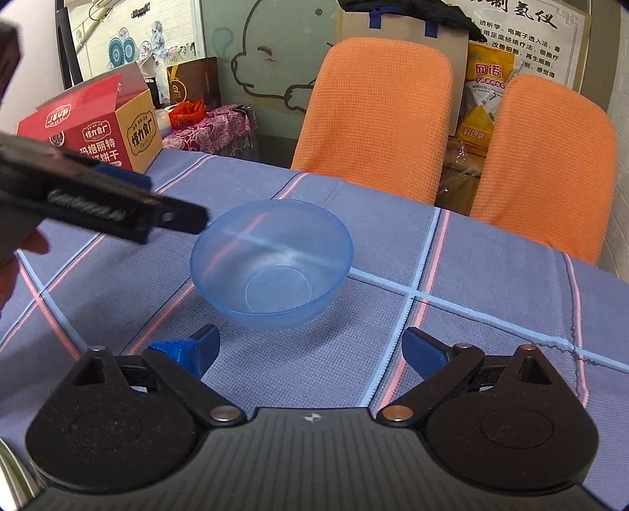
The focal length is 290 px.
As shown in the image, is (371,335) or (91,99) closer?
(371,335)

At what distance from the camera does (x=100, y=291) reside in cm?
20.1

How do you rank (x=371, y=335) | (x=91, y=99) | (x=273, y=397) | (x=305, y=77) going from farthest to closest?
1. (x=305, y=77)
2. (x=91, y=99)
3. (x=371, y=335)
4. (x=273, y=397)

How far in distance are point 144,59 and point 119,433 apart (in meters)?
2.280

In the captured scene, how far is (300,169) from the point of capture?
746mm

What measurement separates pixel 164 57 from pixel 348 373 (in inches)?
80.14

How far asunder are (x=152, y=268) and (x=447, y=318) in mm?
232

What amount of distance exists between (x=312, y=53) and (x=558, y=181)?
3.522 feet

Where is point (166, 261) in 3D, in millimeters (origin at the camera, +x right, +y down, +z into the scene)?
(-126, 4, 225)

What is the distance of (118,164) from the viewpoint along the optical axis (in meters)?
0.303

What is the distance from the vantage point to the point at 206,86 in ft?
4.060

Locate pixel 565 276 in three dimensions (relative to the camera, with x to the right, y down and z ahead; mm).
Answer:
(231, 18, 197)

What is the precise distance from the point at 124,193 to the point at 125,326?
0.415ft

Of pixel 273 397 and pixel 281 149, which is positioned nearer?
pixel 273 397

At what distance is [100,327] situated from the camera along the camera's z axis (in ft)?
0.578

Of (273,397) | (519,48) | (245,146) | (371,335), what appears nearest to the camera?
(273,397)

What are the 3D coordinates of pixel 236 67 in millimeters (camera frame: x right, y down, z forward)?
(-403, -971, 1237)

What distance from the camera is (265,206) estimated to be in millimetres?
208

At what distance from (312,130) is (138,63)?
1.794m

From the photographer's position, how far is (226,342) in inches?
6.86

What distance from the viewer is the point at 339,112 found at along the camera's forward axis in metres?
0.652

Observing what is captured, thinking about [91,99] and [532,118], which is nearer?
[91,99]

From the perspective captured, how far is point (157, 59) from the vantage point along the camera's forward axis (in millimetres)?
1384
